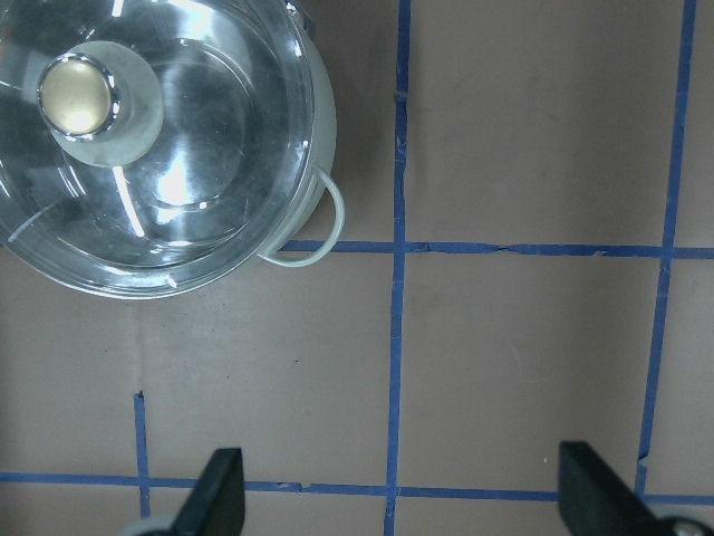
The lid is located 23.3 cm from the end effector's fingertips.
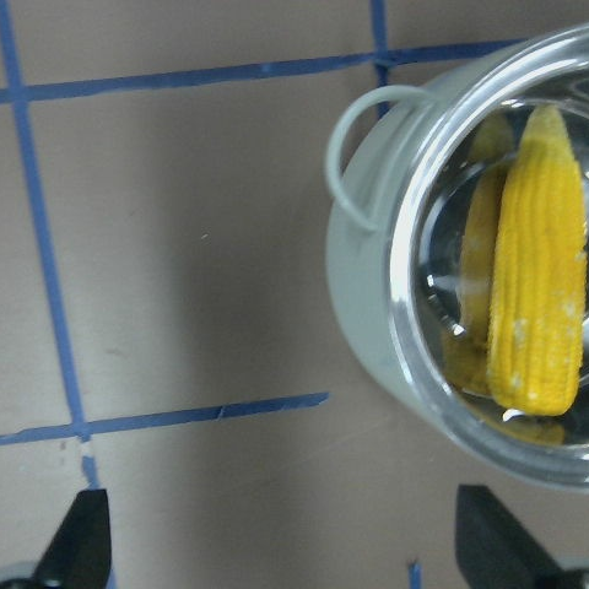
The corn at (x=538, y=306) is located 23.5 cm from the end effector's fingertips.
